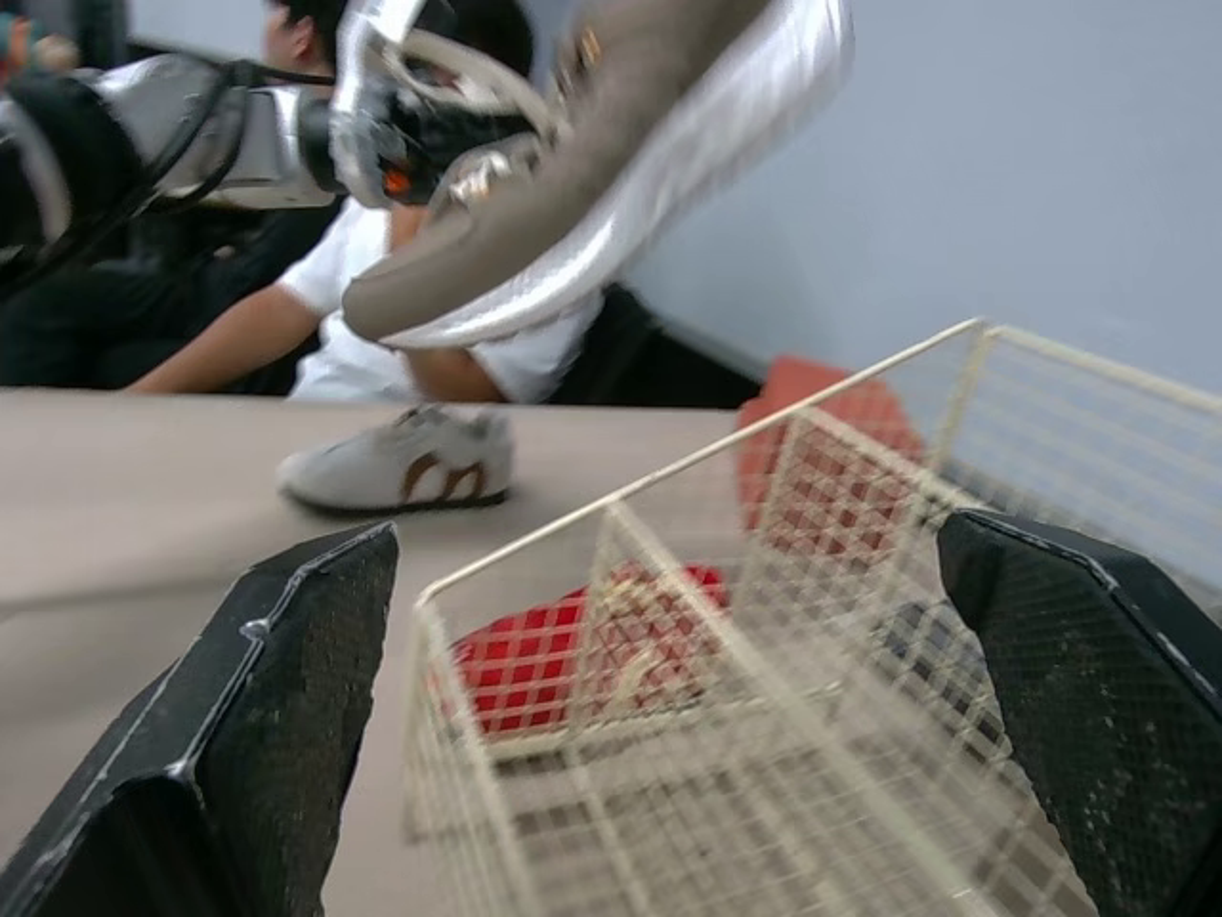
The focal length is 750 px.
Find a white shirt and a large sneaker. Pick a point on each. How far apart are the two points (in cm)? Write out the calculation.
White shirt: pixel (350, 367), depth ≈ 94.9 cm
Large sneaker: pixel (434, 459), depth ≈ 49.2 cm
Offset in the image plane ≈ 24.6 cm
Depth offset = 94.9 - 49.2 = 45.7 cm
Distance = sqrt(offset in the image plane^2 + depth offset^2) = sqrt(24.6^2 + 45.7^2) = 51.9 cm
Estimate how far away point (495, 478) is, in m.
0.512
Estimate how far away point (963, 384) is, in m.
0.278
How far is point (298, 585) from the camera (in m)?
0.074
